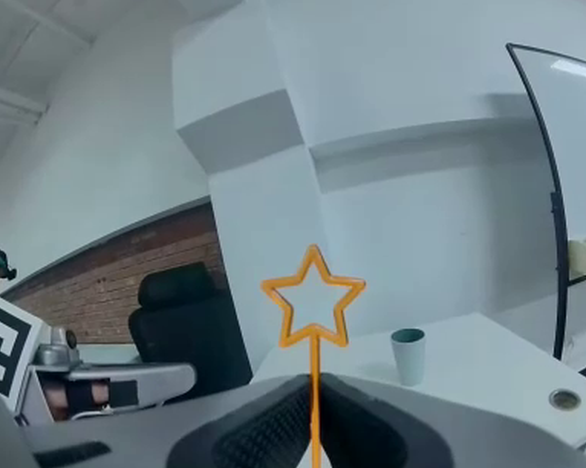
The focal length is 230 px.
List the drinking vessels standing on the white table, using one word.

Cup

how far away is the spot at 207,364 from the camera in this shot
In centimetres, please.

86 centimeters

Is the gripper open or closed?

The gripper is closed around a thin orange stick.

From where this photo was taken, how far away is the small cup at pixel 409,357 (centimetres)?

41 centimeters

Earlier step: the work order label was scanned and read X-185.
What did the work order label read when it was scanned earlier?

The work order label read X-185.

Which is farther from the spot the photo was taken from, the spot at 210,196 or the spot at 366,344?

The spot at 210,196

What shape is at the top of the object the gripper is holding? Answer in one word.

Star

nearer the camera? the white tabletop at pixel 499,363 or the spot at 510,152

The white tabletop at pixel 499,363

